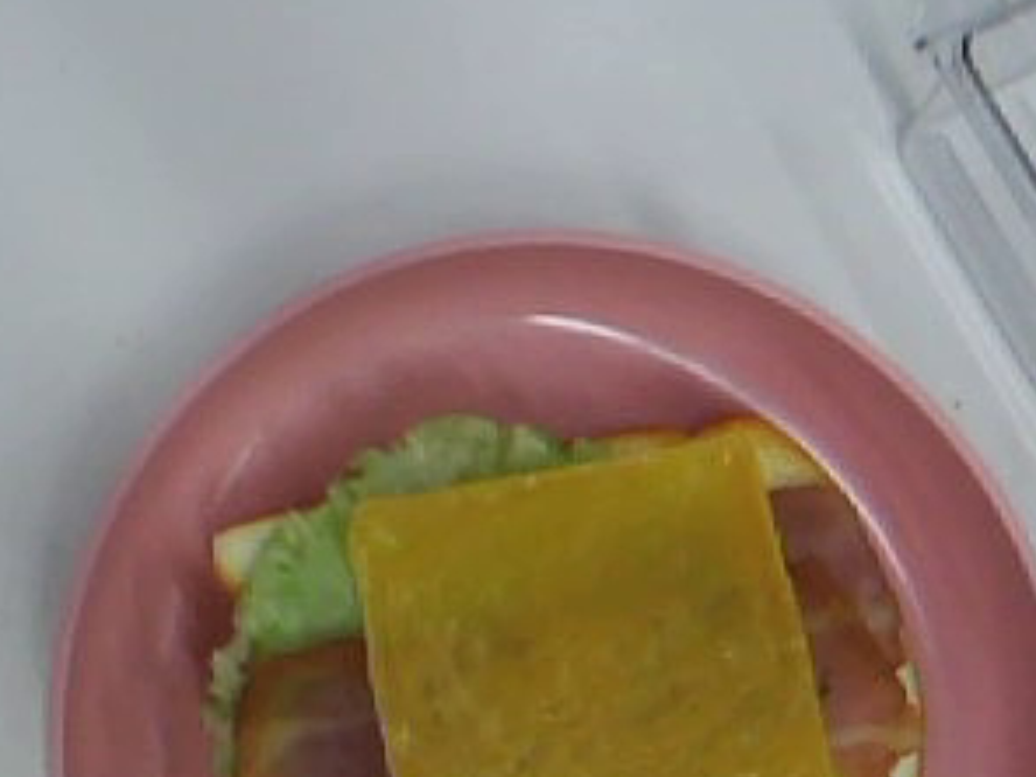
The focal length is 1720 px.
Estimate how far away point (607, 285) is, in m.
0.372
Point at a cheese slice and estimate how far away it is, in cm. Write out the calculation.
Pixel: (589, 663)
Edge pixels: (382, 713), (799, 620)
Size in pixels = sqrt((799 - 382)^2 + (713 - 620)^2) = 427 px
Physical size ≈ 8.6 cm
Depth = focal length * physical size / size in pixels = 1720 * 8.6 / 427 = 34.6 cm
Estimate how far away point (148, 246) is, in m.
0.387
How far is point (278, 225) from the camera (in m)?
0.391
